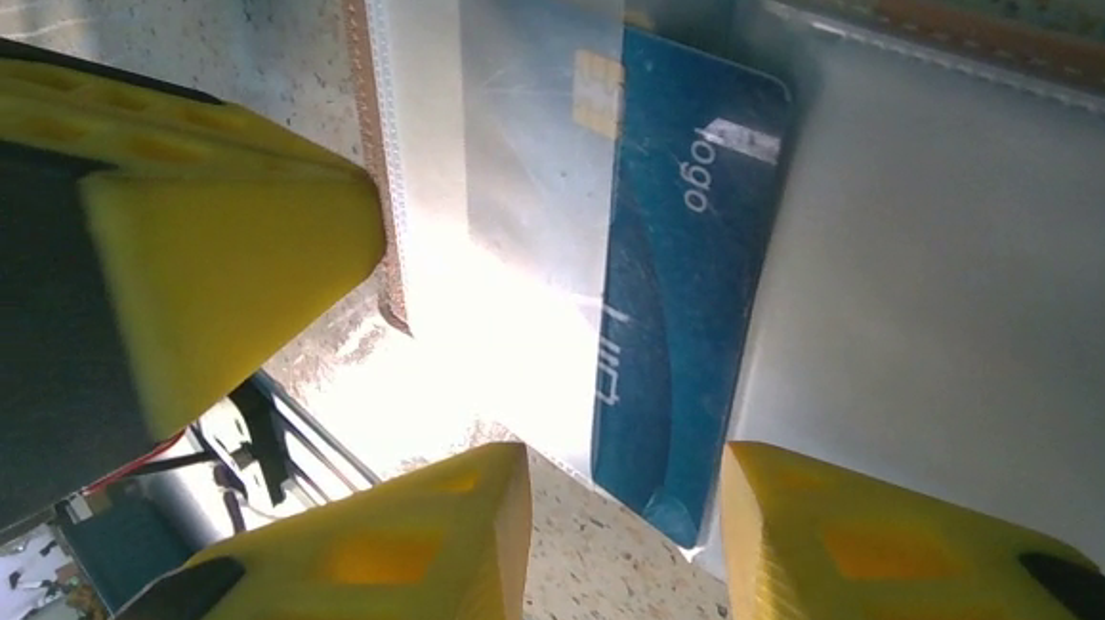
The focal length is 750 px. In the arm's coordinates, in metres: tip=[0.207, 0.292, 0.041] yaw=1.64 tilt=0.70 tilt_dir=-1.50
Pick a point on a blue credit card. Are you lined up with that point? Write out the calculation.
Blue credit card: pixel (707, 119)
Spot straight below the gripper: (725, 386)
Gap right in the picture ≈ -0.003 m
Gap up in the picture ≈ 0.041 m
Picture right, in the arm's axes = (cos(yaw), sin(yaw)) = (cos(1.64), sin(1.64)) = (-0.069, 0.998)
Picture up, in the arm's axes = (-sin(yaw), cos(yaw)) = (-0.998, -0.069)
Move = gap right * picture right + gap up * picture up = -0.003 * (-0.069, 0.998) + 0.041 * (-0.998, -0.069) = (-0.041, -0.006) m
Target = tip + move = (0.207, 0.292) + (-0.041, -0.006) = (0.166, 0.286) m
Length of the move = sqrt((-0.041)^2 + (-0.006)^2) = 0.041 m
Lined up (within 0.02 m)? 0.041 >= 0.02, so no
